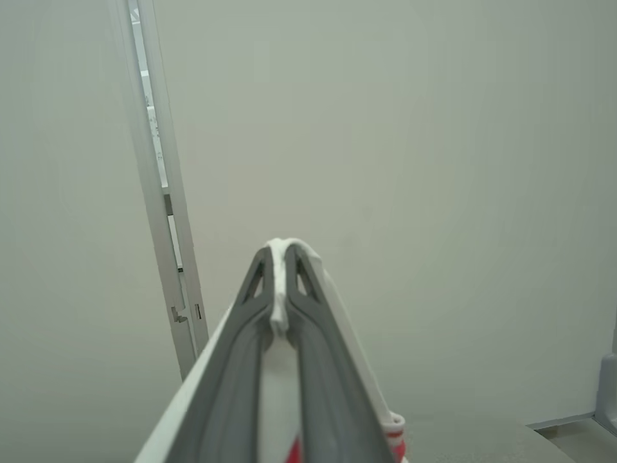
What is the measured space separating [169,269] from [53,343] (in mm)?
318

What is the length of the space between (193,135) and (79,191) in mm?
265

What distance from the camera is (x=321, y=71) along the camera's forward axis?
0.625m

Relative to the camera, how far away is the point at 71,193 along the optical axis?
0.596 meters

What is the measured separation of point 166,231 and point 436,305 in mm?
601

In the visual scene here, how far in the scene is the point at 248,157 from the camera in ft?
2.069

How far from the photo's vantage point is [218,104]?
608mm

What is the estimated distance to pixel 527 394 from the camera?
0.784m

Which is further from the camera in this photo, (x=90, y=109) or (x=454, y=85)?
(x=454, y=85)

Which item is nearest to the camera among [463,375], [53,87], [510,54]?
[53,87]

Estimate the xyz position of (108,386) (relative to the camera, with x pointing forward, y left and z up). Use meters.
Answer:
(0.661, 0.448, -0.351)

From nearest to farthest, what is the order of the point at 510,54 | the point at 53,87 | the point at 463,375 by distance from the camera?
the point at 53,87 → the point at 510,54 → the point at 463,375

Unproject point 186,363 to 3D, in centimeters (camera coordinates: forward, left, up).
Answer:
(68.0, 27.2, -29.4)

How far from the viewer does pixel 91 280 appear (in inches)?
24.64

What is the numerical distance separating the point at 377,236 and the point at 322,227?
0.386 feet

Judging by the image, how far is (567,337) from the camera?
2.546 ft

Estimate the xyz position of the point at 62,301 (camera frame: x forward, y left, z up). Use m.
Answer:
(0.623, 0.531, -0.153)

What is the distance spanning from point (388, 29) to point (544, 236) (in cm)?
54.1

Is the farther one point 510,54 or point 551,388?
point 551,388

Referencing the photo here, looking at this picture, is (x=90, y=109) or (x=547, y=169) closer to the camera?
(x=90, y=109)

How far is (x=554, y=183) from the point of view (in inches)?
28.27

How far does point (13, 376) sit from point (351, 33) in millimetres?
1039

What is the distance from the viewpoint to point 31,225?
1.948 ft
